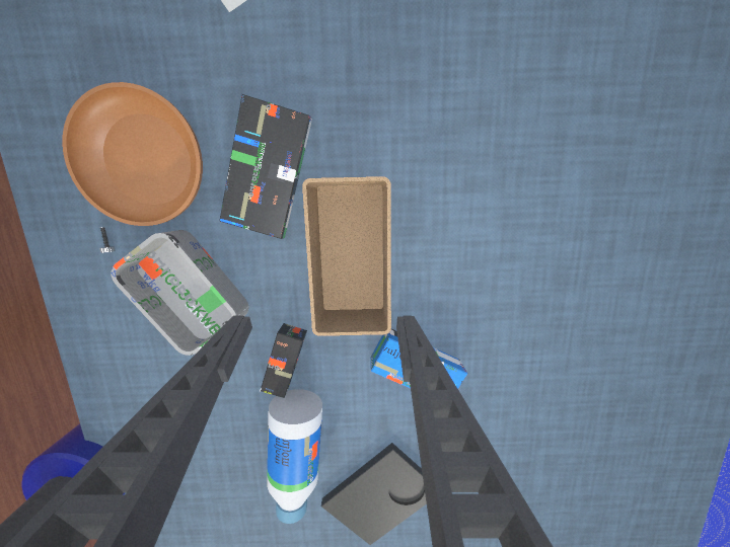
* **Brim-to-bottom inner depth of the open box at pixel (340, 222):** 1.9in
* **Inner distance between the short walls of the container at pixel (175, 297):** 3.4in
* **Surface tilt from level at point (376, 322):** 90 deg
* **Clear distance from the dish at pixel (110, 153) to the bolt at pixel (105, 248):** 0.8in
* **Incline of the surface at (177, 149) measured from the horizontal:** 0 deg
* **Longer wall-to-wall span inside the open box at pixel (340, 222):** 4.2in
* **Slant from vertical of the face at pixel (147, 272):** 89 deg
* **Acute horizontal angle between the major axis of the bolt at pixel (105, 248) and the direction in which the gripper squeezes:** 88 deg
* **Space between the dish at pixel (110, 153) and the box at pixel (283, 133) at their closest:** 0.7in
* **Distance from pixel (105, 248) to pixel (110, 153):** 3.0in
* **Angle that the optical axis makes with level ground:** 77 deg
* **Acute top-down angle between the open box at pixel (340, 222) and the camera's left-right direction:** 89 deg
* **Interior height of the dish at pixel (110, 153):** 0.6in
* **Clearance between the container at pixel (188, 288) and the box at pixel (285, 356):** 1.3in
